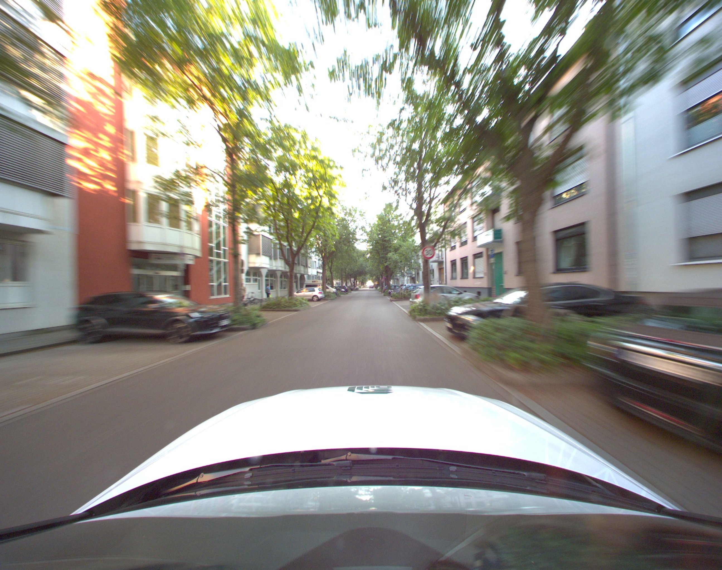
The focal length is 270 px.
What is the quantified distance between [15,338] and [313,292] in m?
21.2

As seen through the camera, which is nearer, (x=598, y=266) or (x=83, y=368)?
(x=83, y=368)

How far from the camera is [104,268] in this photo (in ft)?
38.1

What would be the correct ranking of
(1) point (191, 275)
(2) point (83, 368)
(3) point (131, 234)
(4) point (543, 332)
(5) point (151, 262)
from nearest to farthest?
(4) point (543, 332) → (2) point (83, 368) → (3) point (131, 234) → (5) point (151, 262) → (1) point (191, 275)

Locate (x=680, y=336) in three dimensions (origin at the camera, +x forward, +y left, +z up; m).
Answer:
(2.36, -2.75, -0.46)

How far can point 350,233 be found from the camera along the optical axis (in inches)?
1225

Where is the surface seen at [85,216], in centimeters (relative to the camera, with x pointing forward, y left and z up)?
(1091, 1131, 265)

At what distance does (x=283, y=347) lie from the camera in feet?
22.0

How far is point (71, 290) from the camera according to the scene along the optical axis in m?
10.1

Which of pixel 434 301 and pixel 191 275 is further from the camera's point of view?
pixel 191 275

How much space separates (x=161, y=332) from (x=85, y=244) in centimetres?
677

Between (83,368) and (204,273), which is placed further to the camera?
(204,273)

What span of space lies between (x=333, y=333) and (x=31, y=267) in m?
10.3

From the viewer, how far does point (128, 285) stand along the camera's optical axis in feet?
41.8

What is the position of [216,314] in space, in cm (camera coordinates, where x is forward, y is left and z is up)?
(856, 474, -96)

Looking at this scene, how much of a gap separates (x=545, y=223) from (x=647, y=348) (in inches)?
498

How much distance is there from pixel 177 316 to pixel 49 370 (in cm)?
278

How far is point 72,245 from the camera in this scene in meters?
10.1

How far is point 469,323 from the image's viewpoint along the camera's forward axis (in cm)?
559

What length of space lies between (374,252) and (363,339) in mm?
34019

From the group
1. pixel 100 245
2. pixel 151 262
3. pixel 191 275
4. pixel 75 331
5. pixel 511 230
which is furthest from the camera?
pixel 191 275

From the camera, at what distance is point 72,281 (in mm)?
10107

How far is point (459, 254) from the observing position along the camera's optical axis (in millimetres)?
25927
